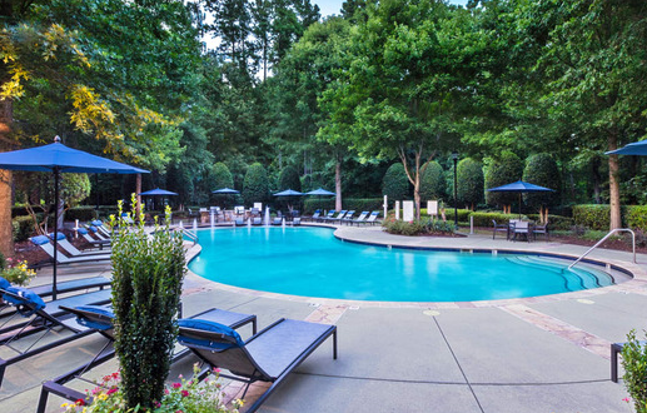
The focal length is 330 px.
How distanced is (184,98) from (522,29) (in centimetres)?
1069

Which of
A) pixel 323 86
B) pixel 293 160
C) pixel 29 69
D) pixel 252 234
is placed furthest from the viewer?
pixel 293 160

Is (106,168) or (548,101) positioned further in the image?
(548,101)

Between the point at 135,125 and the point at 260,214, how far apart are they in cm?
1606

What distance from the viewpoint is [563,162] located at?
14.3m

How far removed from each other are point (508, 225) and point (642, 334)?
9.15m

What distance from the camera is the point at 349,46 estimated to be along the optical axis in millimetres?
16743

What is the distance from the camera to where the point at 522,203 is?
53.9 feet

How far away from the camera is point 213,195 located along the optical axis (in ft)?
88.4

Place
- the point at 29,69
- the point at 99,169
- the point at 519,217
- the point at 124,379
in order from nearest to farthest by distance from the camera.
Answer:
the point at 124,379 → the point at 99,169 → the point at 29,69 → the point at 519,217

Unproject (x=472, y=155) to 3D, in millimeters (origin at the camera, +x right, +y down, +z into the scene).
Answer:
(7270, -2488, 15894)

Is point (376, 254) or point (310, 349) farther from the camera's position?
point (376, 254)

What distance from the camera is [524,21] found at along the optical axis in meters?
10.0

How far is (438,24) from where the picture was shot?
14436 mm

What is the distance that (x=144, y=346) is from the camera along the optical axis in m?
1.80

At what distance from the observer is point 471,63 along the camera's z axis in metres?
13.0

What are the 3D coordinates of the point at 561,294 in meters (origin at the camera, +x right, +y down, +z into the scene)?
(3.84, 1.41, 5.30)

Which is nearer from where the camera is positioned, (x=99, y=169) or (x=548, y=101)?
(x=99, y=169)

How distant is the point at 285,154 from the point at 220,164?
520 cm

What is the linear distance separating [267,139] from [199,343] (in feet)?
83.4

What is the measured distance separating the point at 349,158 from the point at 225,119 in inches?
452

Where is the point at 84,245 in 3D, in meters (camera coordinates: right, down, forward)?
(-7.40, 1.20, 10.75)

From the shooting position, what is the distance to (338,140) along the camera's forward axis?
1914cm
